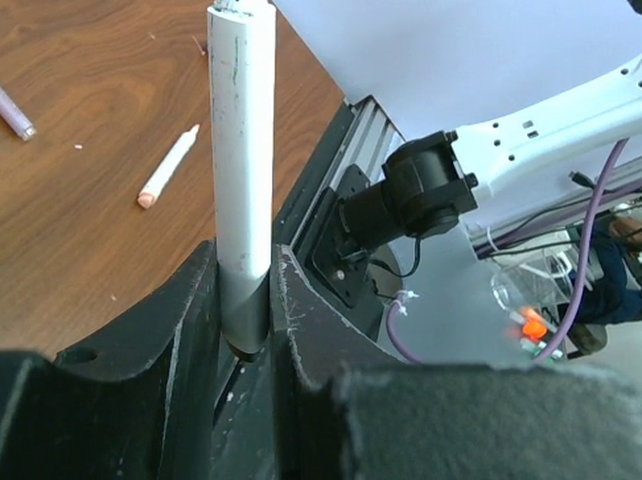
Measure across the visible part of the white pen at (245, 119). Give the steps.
True size ~ 1.2 cm
Endpoints: (212, 119), (274, 119)
Apparent size = 274 - 212 = 62 px
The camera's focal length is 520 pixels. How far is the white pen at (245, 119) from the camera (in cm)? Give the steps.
Depth = focal length * true size / apparent size = 520 * 1.2 / 62 = 10.1 cm
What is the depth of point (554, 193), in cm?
76.7
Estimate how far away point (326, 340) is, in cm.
8.0
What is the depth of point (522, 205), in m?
0.795
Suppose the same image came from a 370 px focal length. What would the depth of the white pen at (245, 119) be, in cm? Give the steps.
Depth = focal length * true size / apparent size = 370 * 1.2 / 62 = 7.2 cm
